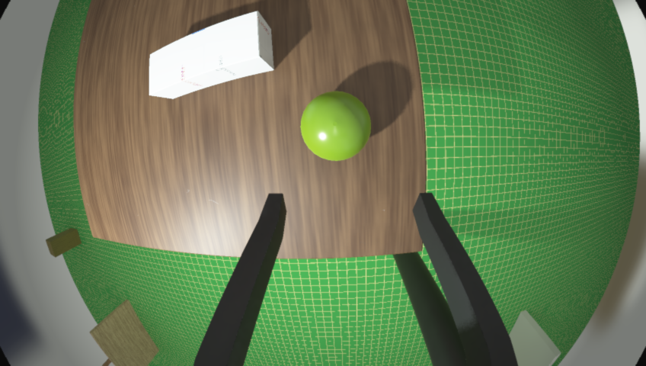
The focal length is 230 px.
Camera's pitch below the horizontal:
77°
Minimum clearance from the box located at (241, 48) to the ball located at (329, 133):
5.6 centimeters
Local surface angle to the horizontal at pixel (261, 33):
89°
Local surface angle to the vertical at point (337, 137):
69°
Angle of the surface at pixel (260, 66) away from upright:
0°
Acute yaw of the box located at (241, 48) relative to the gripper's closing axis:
6°
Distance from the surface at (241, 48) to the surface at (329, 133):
10.8 centimeters
